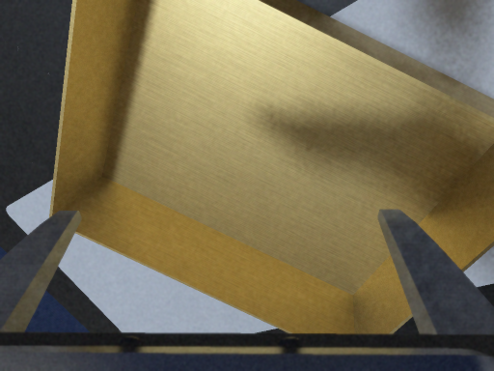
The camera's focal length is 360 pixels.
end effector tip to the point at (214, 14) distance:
18 cm.
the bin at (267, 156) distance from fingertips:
18 cm.
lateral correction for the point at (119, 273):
Left.
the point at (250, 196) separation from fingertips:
20 cm.
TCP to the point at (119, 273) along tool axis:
18 cm.
